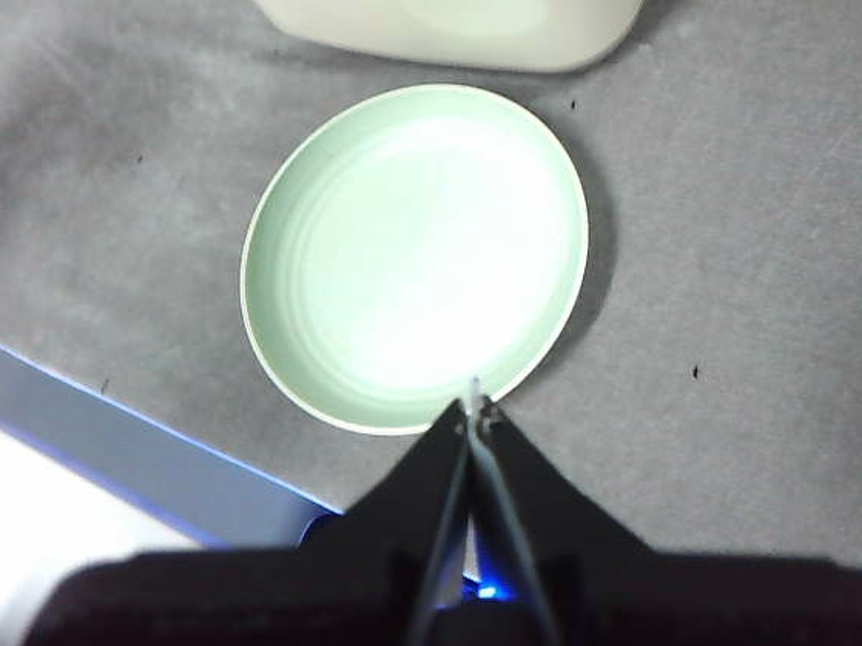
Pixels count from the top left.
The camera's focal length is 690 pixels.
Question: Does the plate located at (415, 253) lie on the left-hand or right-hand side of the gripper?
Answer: Left

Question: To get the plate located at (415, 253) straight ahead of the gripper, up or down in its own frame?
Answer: Down

